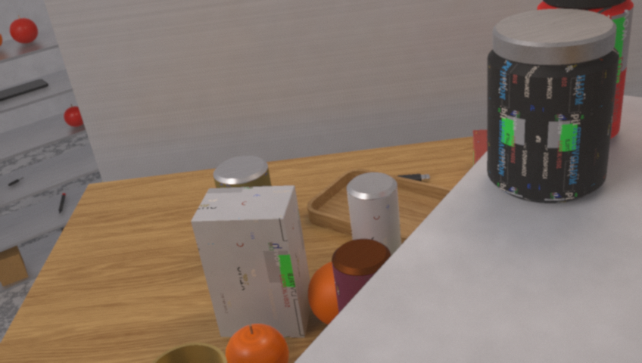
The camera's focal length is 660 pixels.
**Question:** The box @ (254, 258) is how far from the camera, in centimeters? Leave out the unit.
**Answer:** 64.8

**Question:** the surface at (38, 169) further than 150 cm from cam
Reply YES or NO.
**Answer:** YES

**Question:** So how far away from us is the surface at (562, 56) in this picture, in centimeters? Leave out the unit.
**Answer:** 38.9

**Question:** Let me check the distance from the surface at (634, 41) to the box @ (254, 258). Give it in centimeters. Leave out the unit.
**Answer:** 78.0

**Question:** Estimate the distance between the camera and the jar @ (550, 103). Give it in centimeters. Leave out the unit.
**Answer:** 40.2

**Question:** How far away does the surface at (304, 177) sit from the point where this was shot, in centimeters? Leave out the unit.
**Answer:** 99.9

